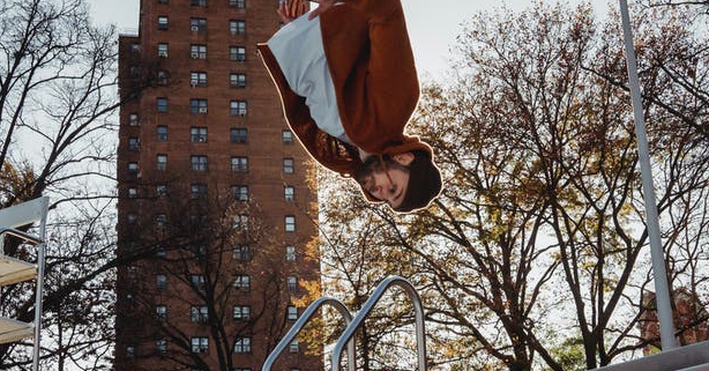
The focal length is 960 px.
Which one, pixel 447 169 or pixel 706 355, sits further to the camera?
pixel 447 169

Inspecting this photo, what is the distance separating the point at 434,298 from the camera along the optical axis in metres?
27.7

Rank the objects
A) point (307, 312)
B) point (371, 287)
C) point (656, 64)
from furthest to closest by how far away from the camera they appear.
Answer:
point (371, 287) > point (656, 64) > point (307, 312)

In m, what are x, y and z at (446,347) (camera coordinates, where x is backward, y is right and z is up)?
(-27.81, 2.68, -4.71)

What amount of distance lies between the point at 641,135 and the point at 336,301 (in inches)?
535

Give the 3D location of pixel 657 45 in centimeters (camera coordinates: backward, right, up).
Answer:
(-2473, 773, 355)

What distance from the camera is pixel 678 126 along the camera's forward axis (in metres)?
24.4

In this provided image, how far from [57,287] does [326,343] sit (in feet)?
25.2

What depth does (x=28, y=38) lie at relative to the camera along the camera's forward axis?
2830 centimetres

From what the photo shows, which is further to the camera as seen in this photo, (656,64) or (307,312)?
(656,64)

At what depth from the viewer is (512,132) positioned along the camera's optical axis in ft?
85.7

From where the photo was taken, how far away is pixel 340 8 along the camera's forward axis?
4.26 metres

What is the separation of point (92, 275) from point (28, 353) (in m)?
3.50

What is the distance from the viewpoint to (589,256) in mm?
26920

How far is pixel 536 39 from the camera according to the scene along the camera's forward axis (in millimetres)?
26891

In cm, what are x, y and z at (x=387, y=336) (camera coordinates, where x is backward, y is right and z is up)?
(-2819, 97, -447)

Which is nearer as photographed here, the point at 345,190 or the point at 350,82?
the point at 350,82

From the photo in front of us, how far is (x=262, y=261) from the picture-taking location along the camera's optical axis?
46.5 meters

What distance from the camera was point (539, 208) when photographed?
26.0m

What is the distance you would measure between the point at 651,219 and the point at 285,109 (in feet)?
47.6

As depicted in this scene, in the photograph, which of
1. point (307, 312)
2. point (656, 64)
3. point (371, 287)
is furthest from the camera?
point (371, 287)

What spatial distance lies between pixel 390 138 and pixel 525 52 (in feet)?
76.1

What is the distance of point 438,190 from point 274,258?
136ft
